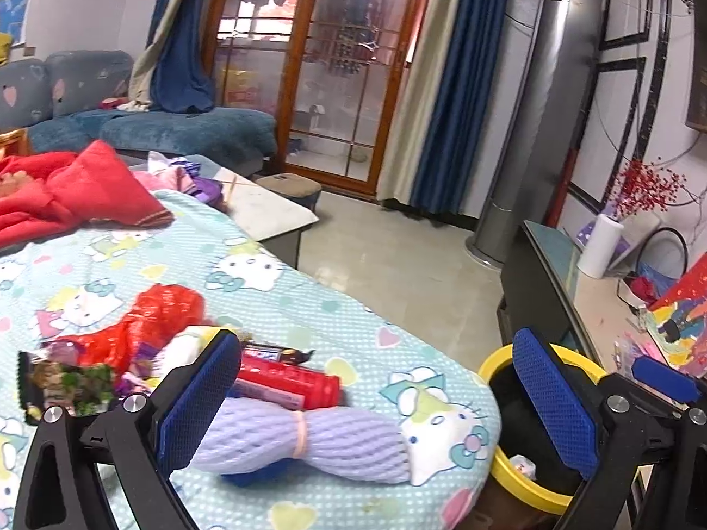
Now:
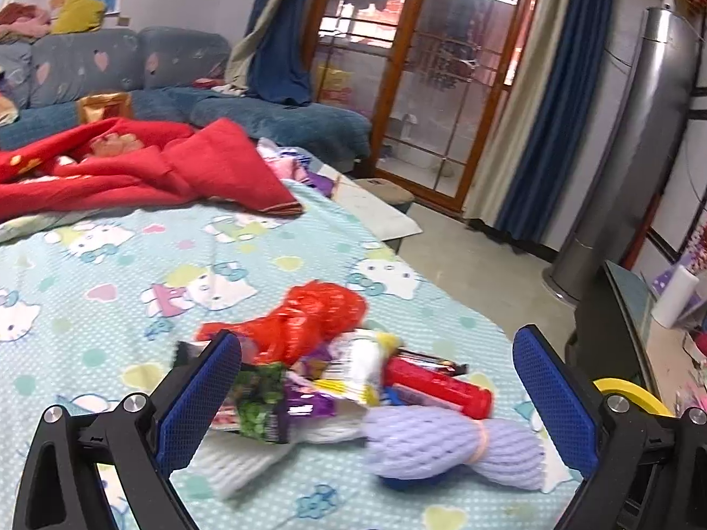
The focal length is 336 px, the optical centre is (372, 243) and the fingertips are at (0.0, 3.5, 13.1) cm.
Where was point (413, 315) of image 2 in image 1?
[270, 306]
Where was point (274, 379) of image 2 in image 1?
[103, 380]
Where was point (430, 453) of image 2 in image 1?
[232, 446]
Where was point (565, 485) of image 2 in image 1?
[444, 474]
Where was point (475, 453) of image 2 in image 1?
[296, 446]
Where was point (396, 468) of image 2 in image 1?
[198, 462]
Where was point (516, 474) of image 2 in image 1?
[365, 467]
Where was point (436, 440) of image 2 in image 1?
[237, 433]
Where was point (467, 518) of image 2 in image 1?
[317, 515]
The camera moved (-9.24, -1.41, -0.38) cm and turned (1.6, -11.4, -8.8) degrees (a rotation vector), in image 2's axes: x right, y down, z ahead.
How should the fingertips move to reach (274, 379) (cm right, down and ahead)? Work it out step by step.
In image 1: (103, 380)
Lens distortion: too large to triangulate
Depth ≈ 18.3 cm
Right of the camera ≈ -5.9 cm
Down from the camera ≈ 8.2 cm
From the fingertips = (right, down, depth) - fingertips = (-5.9, 8.2, 18.3) - (0.0, 3.5, 13.1) = (-5.9, 4.7, 5.2) cm
Between the fingers? no
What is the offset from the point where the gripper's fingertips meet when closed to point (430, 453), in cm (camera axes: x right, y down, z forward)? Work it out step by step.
In image 1: (232, 446)
Lens distortion: too large to triangulate
Depth ≈ 15.5 cm
Right of the camera ≈ 3.2 cm
Down from the camera ≈ 11.5 cm
From the fingertips = (right, down, depth) - fingertips = (3.2, 11.5, 15.5) - (0.0, 3.5, 13.1) = (3.2, 8.0, 2.4) cm
Between the fingers? no
